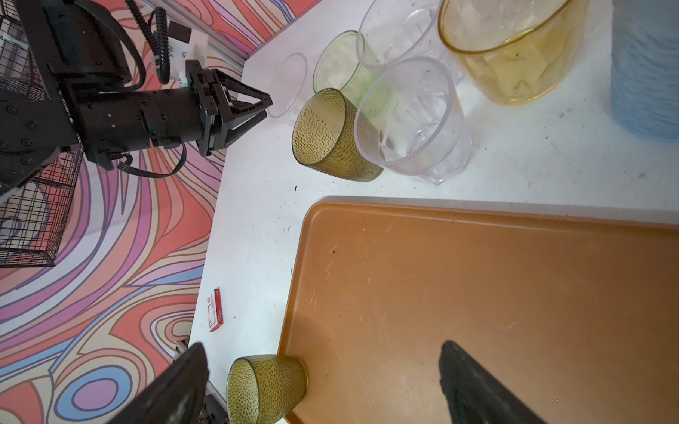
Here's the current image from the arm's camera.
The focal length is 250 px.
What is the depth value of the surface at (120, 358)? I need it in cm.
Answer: That's 51.3 cm.
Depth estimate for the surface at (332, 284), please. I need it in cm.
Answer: Looks like 32.0 cm.
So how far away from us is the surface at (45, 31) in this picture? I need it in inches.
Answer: It's 7.7 in away.
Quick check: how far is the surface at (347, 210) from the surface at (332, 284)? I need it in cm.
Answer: Around 9.0 cm, point to point.
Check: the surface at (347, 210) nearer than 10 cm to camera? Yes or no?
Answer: No
